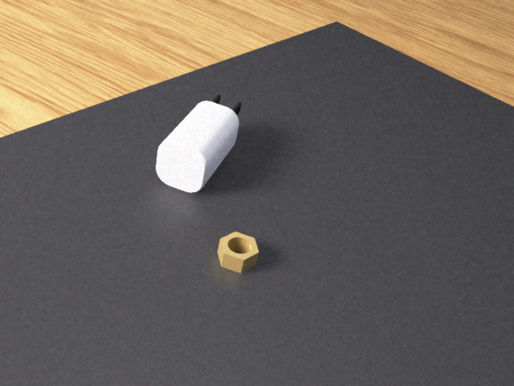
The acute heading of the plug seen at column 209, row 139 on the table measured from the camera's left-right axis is 71°.
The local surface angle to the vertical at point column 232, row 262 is 0°.
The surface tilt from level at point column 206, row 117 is 0°.
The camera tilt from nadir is 53°.
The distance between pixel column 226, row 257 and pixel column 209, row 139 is 6.6 centimeters.
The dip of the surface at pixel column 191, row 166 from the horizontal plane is 90°.
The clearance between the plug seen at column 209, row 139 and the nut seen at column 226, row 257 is 3.6 centimeters.
